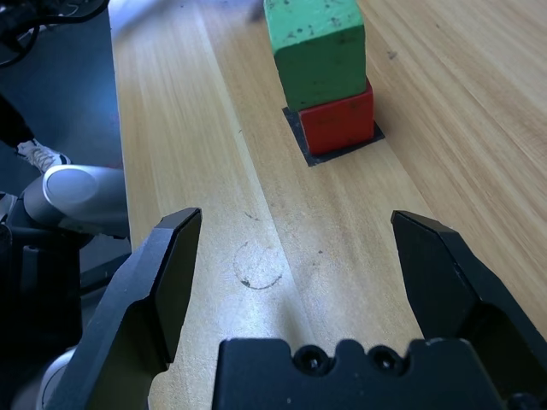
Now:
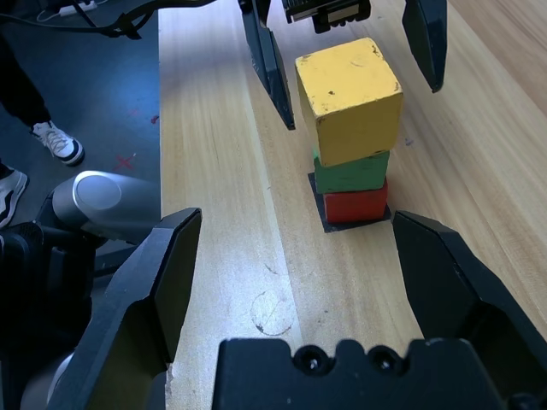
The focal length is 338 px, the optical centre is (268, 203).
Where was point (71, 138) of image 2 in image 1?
[58, 154]
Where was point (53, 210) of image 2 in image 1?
[25, 210]
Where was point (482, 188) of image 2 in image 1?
[485, 87]
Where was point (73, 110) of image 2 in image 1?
[55, 125]
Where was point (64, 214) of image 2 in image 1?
[37, 213]
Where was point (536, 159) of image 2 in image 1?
[545, 43]
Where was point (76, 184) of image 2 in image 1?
[46, 180]
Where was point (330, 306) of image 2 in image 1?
[324, 245]
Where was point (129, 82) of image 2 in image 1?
[107, 88]
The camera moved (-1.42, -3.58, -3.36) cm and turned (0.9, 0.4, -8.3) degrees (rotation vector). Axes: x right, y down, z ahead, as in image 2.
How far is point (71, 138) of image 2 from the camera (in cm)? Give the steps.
Same point in image 1: (58, 154)
Lens distortion: small
Corrected for the turn = (58, 154) rotated by (-0.9, -0.4, 8.3) degrees = (64, 129)
Disparity in y = 129 - 138 = -9 px, too small to triangulate
Depth ≈ 142.4 cm
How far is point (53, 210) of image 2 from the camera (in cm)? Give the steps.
Same point in image 1: (25, 210)
Lens distortion: small
Corrected for the turn = (25, 210) rotated by (-0.9, -0.4, 8.3) degrees = (23, 180)
Disparity in x = 23 - 53 = -30 px
Pixels from centre = 23 - 268 = -245 px
Depth = (focal length × move right - pixels from centre × move ahead) / disparity = (338 × (-1.42) - (-245) × (-3.36)) / (-30) = (-479.96 - 823.2) / (-30) = -1303.16 / (-30) = 43.4 cm
